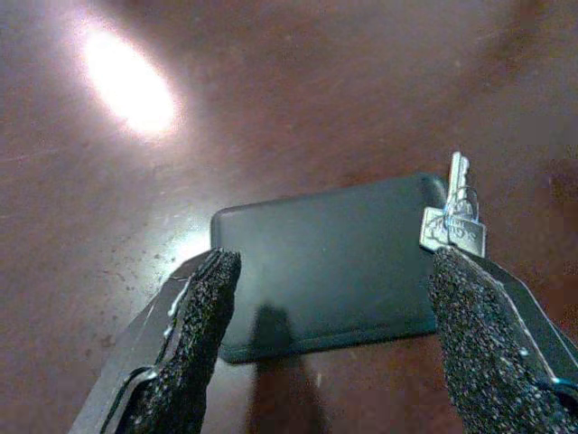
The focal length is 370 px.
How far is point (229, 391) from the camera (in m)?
0.131
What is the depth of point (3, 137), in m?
0.207
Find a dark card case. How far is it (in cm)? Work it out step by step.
Position in the image: (336, 270)
Opposite edges: (320, 193), (344, 346)
Size in pixels = √((344 - 320)² + (346 - 193)²) = 155 px
True size ≈ 6.2 cm
Distance = focal length · true size / size in pixels = 370 · 6.2 / 155 = 14.8 cm
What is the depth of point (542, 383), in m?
0.061
